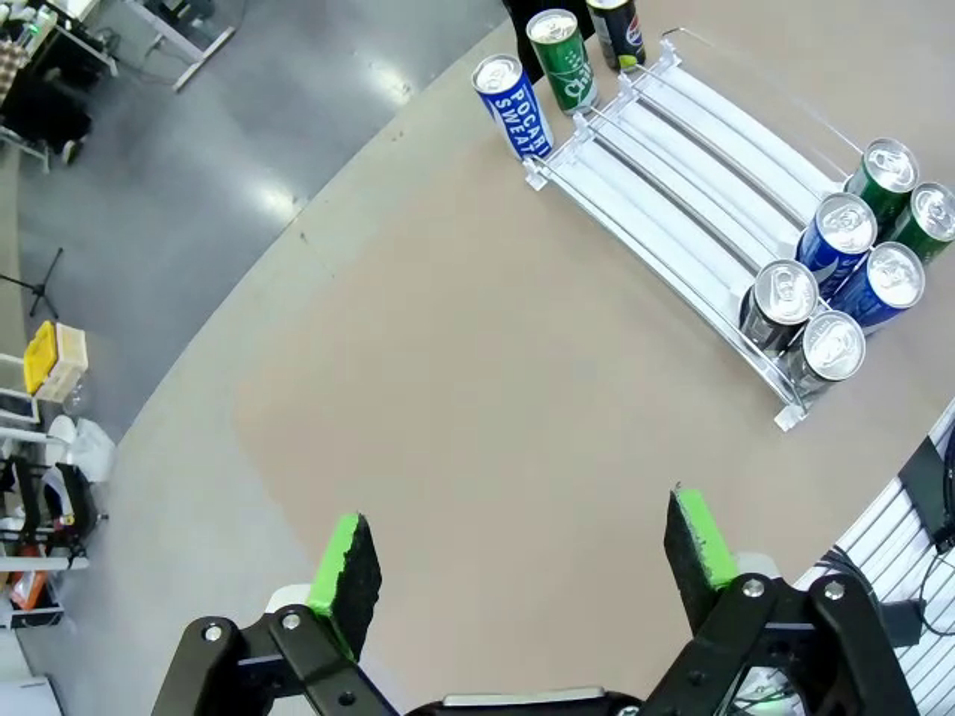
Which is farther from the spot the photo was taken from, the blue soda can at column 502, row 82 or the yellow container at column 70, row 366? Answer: The yellow container.
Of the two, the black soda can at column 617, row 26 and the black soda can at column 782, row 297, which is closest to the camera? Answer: The black soda can at column 782, row 297.
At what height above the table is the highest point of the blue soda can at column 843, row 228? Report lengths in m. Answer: ~0.142 m.
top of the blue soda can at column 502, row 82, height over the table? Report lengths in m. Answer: ~0.128 m.
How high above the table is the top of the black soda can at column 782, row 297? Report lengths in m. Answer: ~0.125 m.
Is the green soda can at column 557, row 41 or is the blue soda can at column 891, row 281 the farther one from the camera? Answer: The green soda can.
